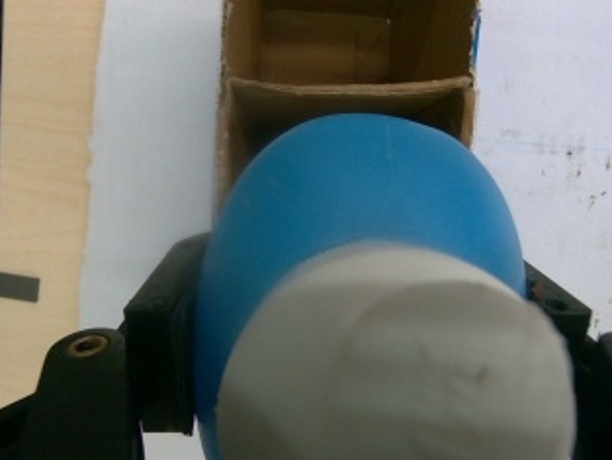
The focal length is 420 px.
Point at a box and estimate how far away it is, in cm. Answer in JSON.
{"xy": [323, 57], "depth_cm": 31.6}
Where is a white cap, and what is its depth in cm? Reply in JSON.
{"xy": [397, 370], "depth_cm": 5.7}
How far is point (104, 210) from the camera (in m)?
0.32
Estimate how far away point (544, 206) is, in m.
0.33
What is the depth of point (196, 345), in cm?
8.8
